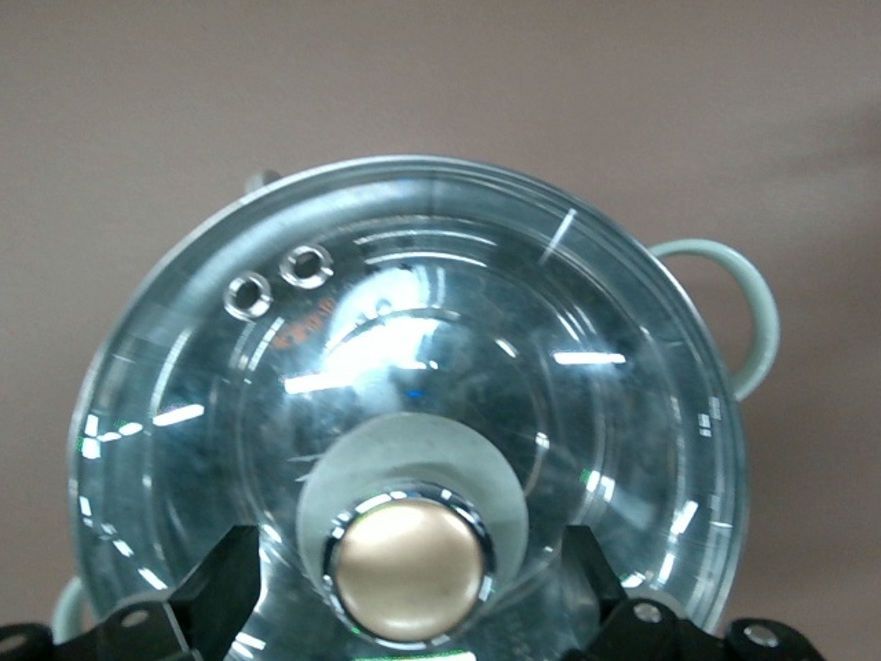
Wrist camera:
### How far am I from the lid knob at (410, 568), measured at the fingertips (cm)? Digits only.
2.7

